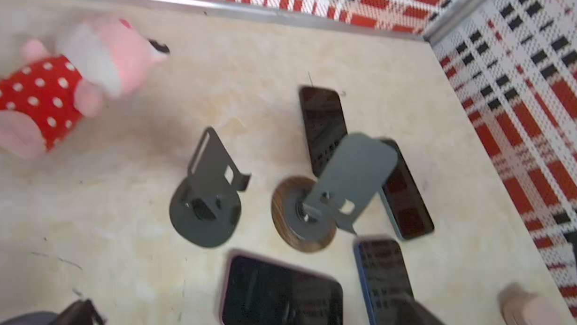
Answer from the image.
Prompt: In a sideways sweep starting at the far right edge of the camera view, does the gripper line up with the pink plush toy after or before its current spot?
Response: after

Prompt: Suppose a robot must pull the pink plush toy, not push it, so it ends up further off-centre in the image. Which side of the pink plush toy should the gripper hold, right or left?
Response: left

